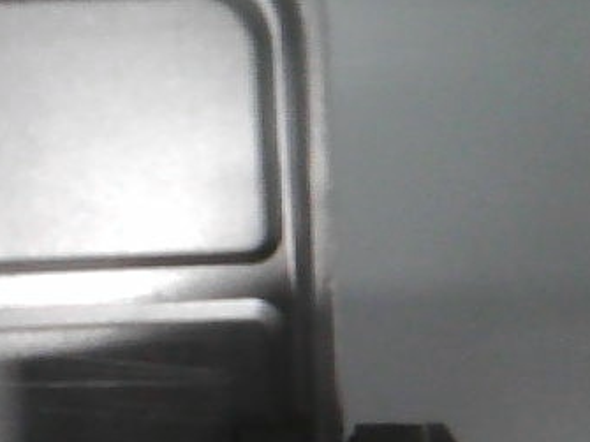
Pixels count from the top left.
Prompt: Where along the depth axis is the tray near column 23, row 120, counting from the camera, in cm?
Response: About 12.7cm

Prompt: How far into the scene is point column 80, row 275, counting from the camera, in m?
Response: About 0.129m

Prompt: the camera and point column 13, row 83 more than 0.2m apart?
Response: No

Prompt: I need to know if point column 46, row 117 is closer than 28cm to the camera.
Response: Yes

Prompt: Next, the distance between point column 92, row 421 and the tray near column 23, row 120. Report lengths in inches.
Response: About 1.8in

